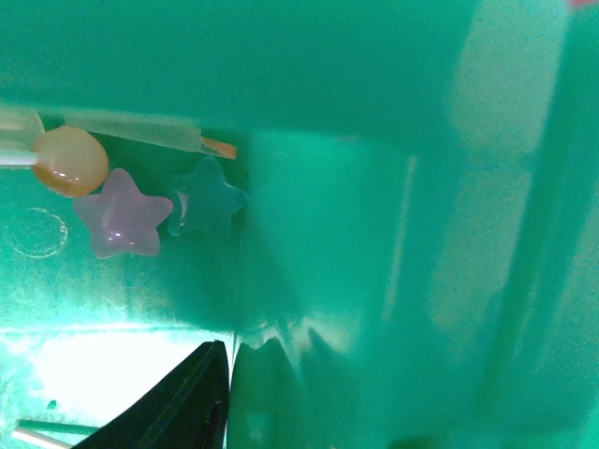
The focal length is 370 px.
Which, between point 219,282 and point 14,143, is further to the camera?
point 219,282

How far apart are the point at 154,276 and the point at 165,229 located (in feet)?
0.045

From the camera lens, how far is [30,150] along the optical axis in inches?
3.21

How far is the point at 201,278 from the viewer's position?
0.335 feet

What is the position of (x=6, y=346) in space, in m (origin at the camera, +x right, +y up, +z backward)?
(-0.079, -0.032, -0.096)

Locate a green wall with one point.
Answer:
(374, 282)

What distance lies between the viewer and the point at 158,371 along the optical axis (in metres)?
0.106

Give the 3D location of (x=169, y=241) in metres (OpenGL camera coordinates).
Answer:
(-0.036, -0.004, -0.098)

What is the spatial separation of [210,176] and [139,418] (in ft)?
0.190

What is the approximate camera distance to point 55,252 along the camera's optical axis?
0.308ft

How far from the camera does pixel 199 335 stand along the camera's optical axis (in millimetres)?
106

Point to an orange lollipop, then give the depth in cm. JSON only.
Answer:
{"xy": [70, 162], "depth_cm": 8.2}

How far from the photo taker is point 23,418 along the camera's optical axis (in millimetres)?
101

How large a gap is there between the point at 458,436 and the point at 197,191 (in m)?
0.077

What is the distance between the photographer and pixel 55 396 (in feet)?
0.332

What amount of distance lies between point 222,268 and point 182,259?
11mm

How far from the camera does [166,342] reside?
10.5 centimetres

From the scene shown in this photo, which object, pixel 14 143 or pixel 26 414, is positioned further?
pixel 26 414
